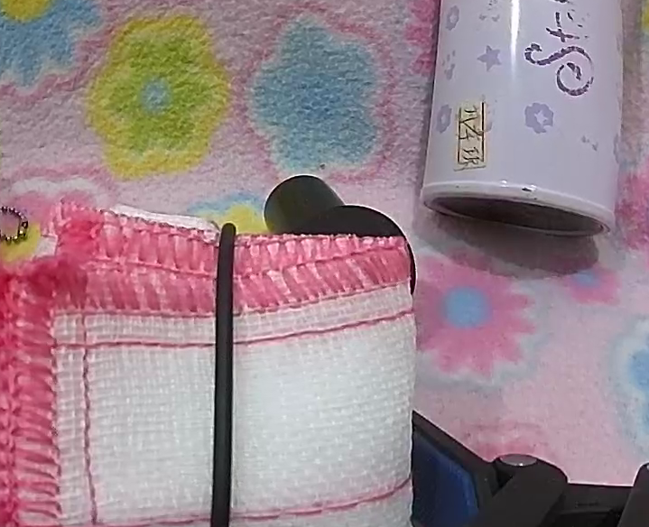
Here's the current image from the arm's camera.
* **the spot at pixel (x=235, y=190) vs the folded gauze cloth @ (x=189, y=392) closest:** folded gauze cloth @ (x=189, y=392)
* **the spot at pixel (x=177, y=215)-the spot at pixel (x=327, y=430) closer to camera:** spot at pixel (x=327, y=430)
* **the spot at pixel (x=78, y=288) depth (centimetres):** 9.1
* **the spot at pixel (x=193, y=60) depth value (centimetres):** 22.4
